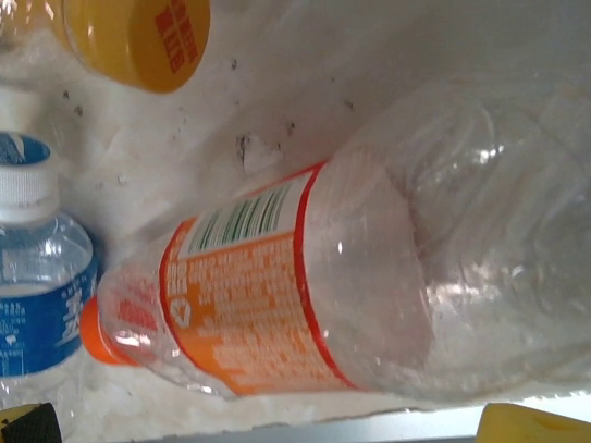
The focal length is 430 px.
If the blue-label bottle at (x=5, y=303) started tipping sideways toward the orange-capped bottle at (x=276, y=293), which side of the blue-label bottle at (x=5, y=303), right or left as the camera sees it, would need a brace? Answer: right
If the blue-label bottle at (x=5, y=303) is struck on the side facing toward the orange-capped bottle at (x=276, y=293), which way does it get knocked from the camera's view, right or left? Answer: left
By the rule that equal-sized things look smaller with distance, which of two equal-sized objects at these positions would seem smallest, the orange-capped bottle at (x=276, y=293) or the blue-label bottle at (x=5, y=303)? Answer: the blue-label bottle
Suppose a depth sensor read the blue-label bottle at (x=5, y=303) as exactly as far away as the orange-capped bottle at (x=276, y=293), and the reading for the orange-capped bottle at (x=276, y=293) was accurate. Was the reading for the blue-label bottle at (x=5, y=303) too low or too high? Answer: too low
